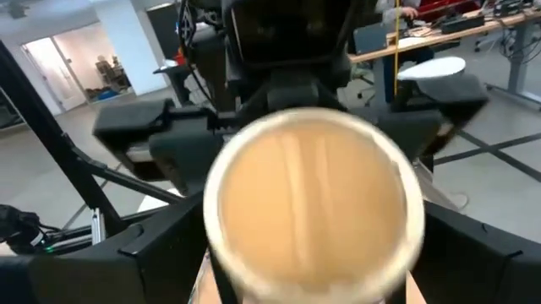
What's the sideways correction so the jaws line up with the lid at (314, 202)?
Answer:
0.1 inches right.
